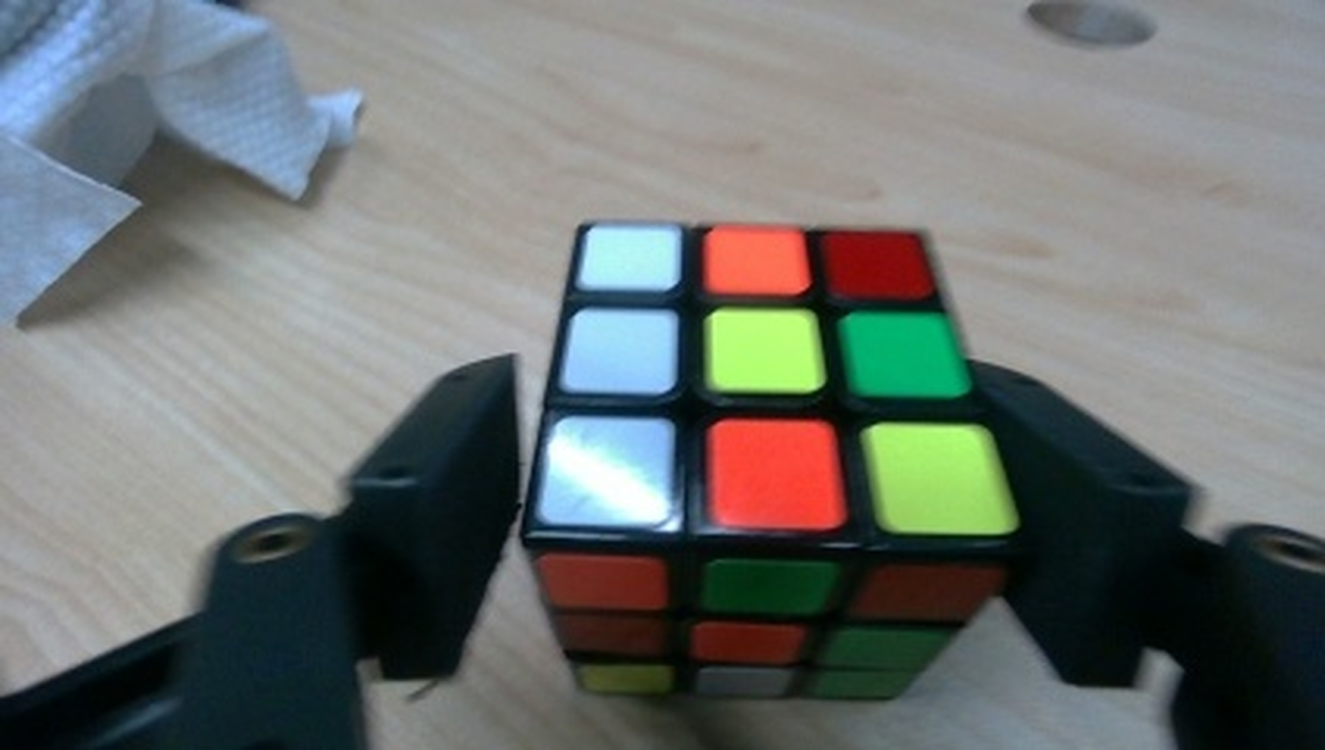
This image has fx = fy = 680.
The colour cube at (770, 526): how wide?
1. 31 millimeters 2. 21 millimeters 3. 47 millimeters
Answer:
3
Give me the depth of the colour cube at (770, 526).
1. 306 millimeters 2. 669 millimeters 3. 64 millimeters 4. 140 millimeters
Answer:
3
